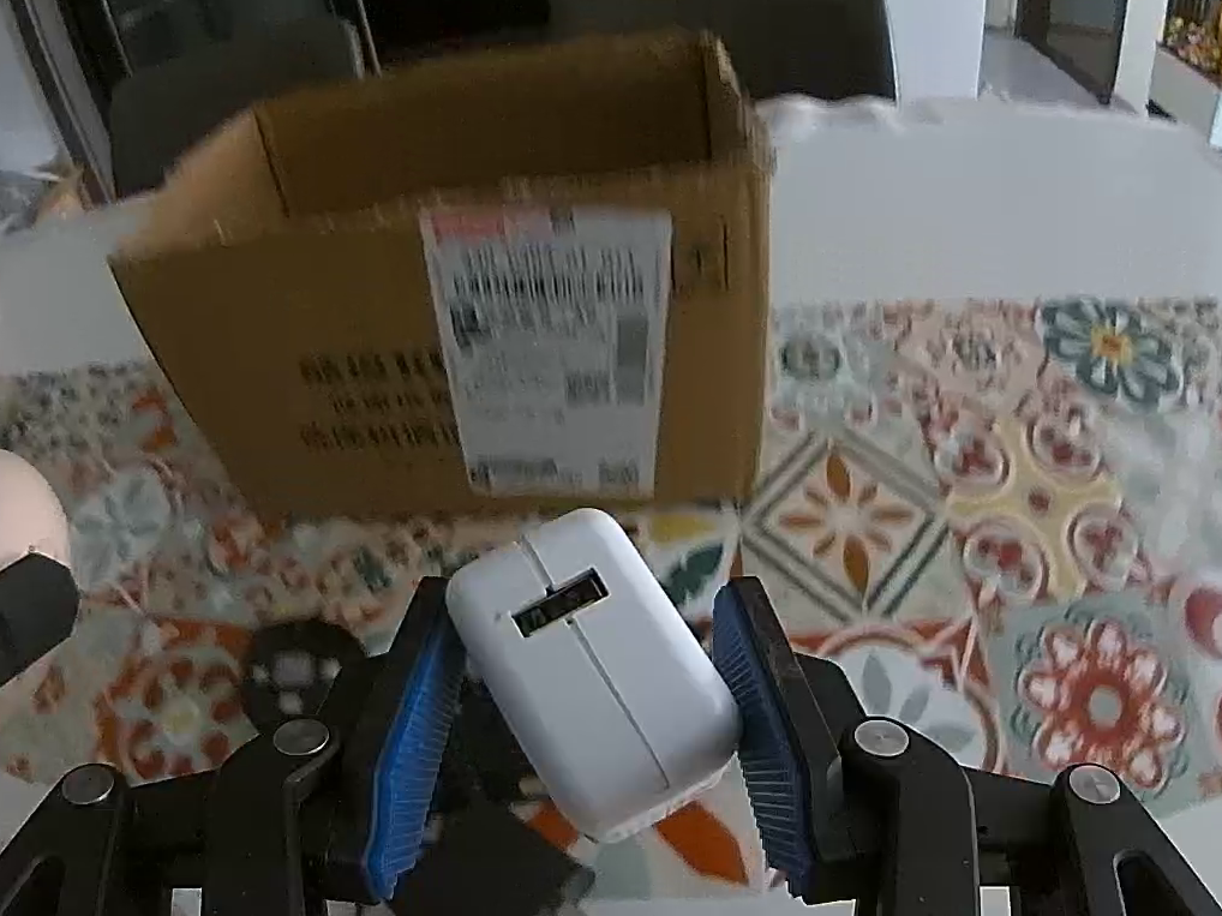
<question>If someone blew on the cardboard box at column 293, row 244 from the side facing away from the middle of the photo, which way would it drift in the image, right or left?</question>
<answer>right</answer>
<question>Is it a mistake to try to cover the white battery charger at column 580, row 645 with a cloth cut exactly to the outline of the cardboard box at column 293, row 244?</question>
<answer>no</answer>
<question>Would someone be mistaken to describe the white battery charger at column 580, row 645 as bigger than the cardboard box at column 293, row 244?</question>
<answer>yes</answer>
